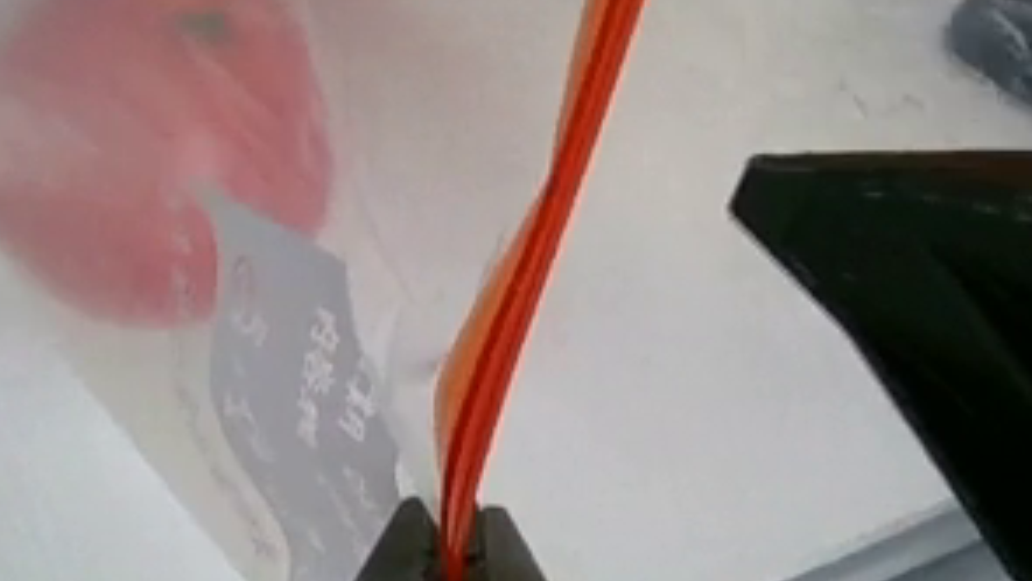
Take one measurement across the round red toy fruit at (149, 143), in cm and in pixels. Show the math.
Real size ≈ 9.7 cm
Opposite edges: (27, 266), (285, 8)
Size in the image = √((285 - 27)² + (266 - 8)²) = 365 px
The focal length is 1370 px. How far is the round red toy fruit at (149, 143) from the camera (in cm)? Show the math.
Distance from the camera = focal length · real size / size in the image = 1370 · 9.7 / 365 = 36.4 cm
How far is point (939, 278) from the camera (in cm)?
18.3
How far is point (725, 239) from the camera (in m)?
0.442
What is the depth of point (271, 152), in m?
0.371
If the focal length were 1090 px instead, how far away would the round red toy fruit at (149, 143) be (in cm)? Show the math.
Distance from the camera = focal length · real size / size in the image = 1090 · 9.7 / 365 = 29.0 cm
